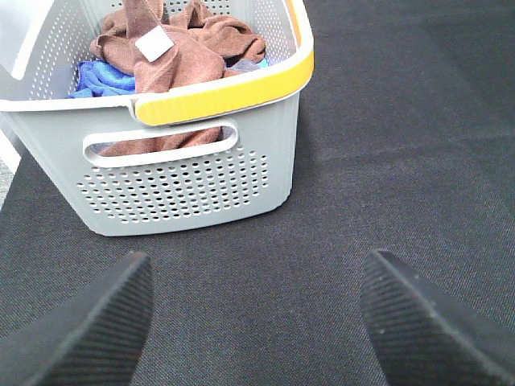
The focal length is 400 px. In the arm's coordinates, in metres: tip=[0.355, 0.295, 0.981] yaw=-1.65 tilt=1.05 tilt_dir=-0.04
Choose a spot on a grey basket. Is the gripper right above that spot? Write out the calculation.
Grey basket: at (186, 189)
Where the gripper would land: below the picture
Offset right in the picture ≈ -0.073 m
Offset up in the picture ≈ 0.171 m
Picture right, in the arm's axes = (cos(yaw), sin(yaw)) = (cos(-1.65), sin(-1.65)) = (-0.079, -0.997)
Picture up, in the arm's axes = (-sin(yaw), cos(yaw)) = (0.997, -0.079)
Move = offset right * picture right + offset up * picture up = -0.073 * (-0.079, -0.997) + 0.171 * (0.997, -0.079) = (0.176, 0.059) m
New position = tip + move = (0.355, 0.295) + (0.176, 0.059) = (0.531, 0.354) m
Length of the move = sqrt(0.176^2 + 0.059^2) = 0.186 m
Lined up (within 0.02 m)? 0.186 >= 0.02, so no
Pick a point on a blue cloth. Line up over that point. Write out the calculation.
Blue cloth: at (100, 78)
Where the gripper would land: below the picture
Offset right in the picture ≈ -0.194 m
Offset up in the picture ≈ 0.341 m
Picture right, in the arm's axes = (cos(yaw), sin(yaw)) = (cos(-1.65), sin(-1.65)) = (-0.079, -0.997)
Picture up, in the arm's axes = (-sin(yaw), cos(yaw)) = (0.997, -0.079)
Move = offset right * picture right + offset up * picture up = -0.194 * (-0.079, -0.997) + 0.341 * (0.997, -0.079) = (0.355, 0.166) m
New position = tip + move = (0.355, 0.295) + (0.355, 0.166) = (0.710, 0.461) m
Length of the move = sqrt(0.355^2 + 0.166^2) = 0.392 m
Lined up to begin with (within 0.02 m)? 0.392 >= 0.02, so no
